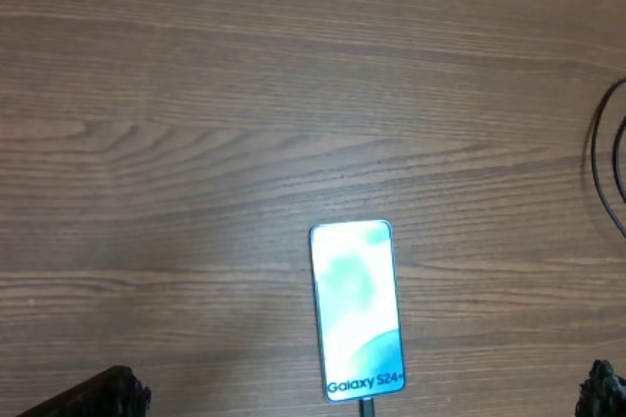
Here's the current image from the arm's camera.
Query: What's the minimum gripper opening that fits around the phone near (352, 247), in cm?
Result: 7.3 cm, roughly.
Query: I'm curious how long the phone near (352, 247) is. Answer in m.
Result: Around 0.157 m, longest side.
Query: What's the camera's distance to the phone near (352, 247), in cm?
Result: Somewhere near 42.4 cm.
